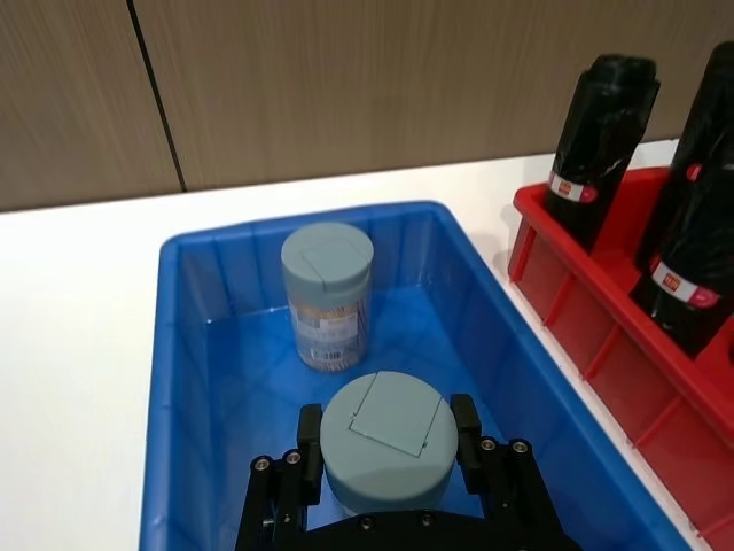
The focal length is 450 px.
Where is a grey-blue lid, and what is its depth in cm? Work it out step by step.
Position in the image: (388, 427)
Edge pixels: (321, 445), (456, 435)
Apparent size = √((456 - 321)² + (445 - 435)²) = 135 px
True size ≈ 4.9 cm
Distance = focal length · true size / apparent size = 450 · 4.9 / 135 = 16.3 cm
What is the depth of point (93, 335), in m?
0.293
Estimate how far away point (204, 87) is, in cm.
36.6
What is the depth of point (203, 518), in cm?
18.8
